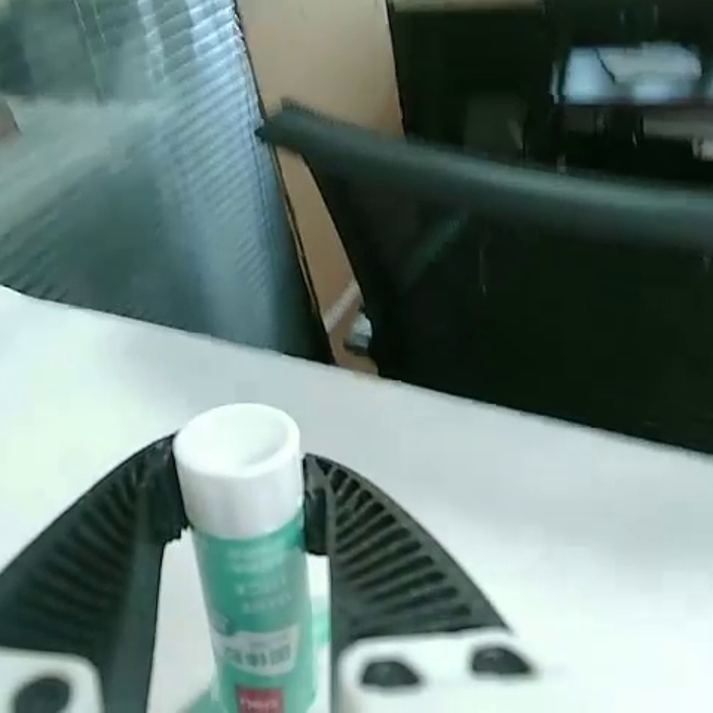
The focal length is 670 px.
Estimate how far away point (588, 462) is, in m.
0.43
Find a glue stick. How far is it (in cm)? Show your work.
Pixel: (236, 452)
Endpoints: (197, 563), (305, 555)
Size in pixels = sqrt((305 - 197)^2 + (563 - 555)^2) = 108 px
Actual size ≈ 2.1 cm
Distance = focal length * actual size / size in pixels = 670 * 2.1 / 108 = 13.0 cm
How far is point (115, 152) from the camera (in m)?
0.91
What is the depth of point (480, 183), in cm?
37.0
